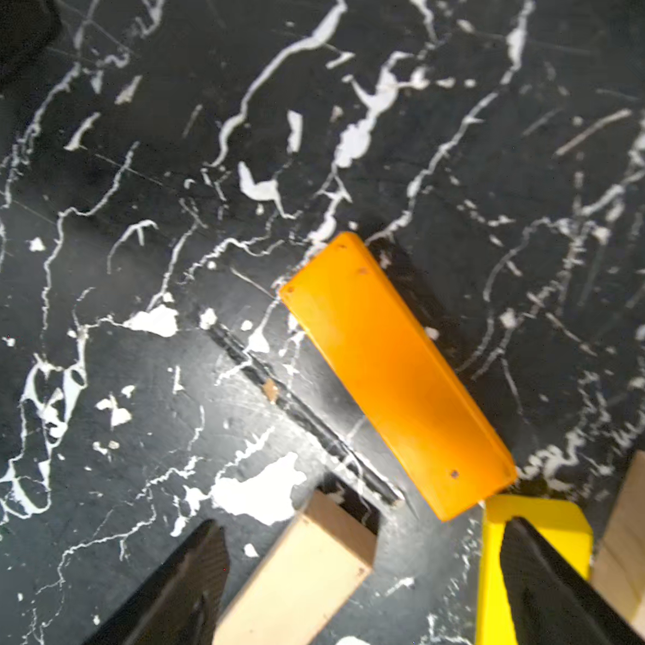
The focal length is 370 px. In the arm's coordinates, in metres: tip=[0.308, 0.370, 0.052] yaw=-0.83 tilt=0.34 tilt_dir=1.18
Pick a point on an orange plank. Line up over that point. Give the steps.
Orange plank: pixel (342, 299)
Going straight down, the gripper lands at: (384, 459)
Gap right in the image ~ -0.011 m
Gap up in the image ~ 0.055 m
Image right, in the arm's axes = (cos(yaw), sin(yaw)) = (cos(-0.83), sin(-0.83)) = (0.675, -0.738)
Image up, in the arm's axes = (-sin(yaw), cos(yaw)) = (0.738, 0.675)
Move = gap right * image right + gap up * image up = -0.011 * (0.675, -0.738) + 0.055 * (0.738, 0.675) = (0.033, 0.045) m
Goal = tip + move = (0.308, 0.370) + (0.033, 0.045) = (0.341, 0.415) m
Distance to move = sqrt(0.033**2 + 0.045**2) = 0.056 m
Lined up before moving (within 0.02 m)? 0.056 >= 0.02, so no
